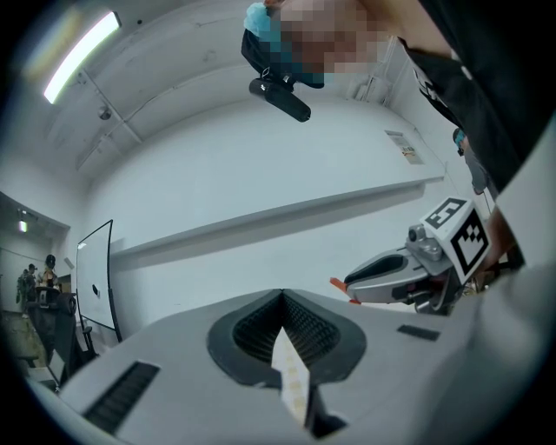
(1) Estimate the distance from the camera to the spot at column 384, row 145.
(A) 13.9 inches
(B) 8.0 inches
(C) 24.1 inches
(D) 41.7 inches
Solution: D
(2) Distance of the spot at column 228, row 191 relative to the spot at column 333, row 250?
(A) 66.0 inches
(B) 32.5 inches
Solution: B
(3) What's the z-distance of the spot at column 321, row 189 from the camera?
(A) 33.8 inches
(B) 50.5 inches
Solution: A
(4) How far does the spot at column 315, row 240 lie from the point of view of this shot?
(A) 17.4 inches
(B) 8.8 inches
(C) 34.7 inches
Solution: C
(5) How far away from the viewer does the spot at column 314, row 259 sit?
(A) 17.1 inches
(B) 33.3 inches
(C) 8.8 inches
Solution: B
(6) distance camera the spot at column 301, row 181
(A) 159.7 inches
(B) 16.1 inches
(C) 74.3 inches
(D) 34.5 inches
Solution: D
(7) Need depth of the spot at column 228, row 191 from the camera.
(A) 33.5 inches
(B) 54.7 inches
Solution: A
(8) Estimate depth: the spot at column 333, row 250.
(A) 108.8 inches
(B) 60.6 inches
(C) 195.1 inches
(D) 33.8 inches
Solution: D
